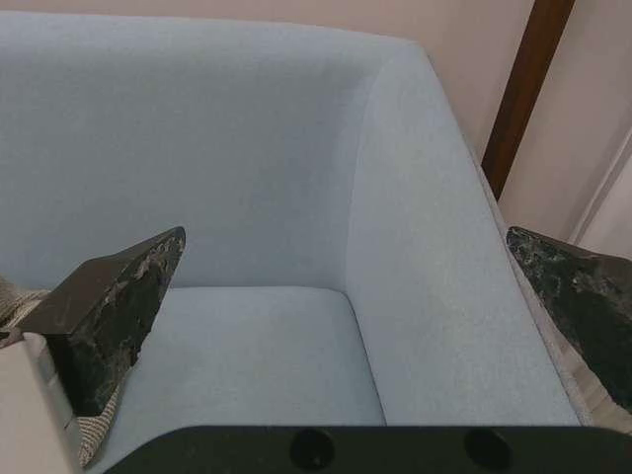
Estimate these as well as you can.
The point at (431,414) lies at roughly 11.5 inches from the camera.
From the viewpoint of this photo, the point at (68,263) is 21.2 inches away.
Along the camera's viewing axis, the point at (582,240) is 26.4 inches out.
From the point at (68,263) to the point at (431,414) it is 20.0 inches.
